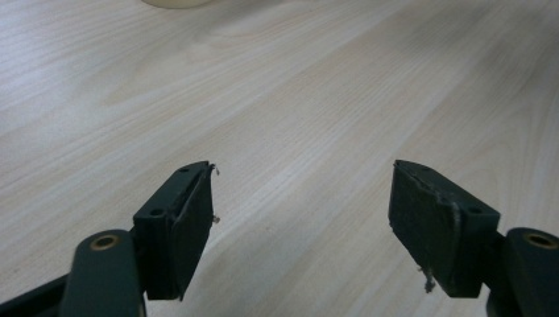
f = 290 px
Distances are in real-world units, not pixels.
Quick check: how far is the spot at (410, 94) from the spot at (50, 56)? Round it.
Approximately 23 cm
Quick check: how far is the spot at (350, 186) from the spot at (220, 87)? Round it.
Approximately 10 cm
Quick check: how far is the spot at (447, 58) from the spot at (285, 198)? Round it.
Approximately 19 cm
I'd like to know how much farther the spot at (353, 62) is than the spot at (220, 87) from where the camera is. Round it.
Approximately 3 cm
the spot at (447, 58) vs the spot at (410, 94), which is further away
The spot at (447, 58)
